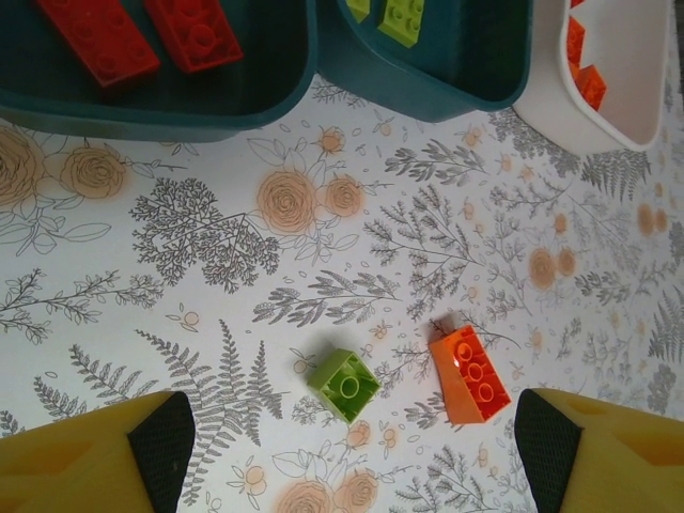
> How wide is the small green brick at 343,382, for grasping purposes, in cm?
3.6cm.
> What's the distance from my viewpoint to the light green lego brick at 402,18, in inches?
11.9in.
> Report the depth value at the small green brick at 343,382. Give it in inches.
10.3in.
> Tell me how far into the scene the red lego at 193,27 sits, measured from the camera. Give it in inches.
8.5in.
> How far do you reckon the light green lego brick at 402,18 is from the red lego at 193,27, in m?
0.158m.
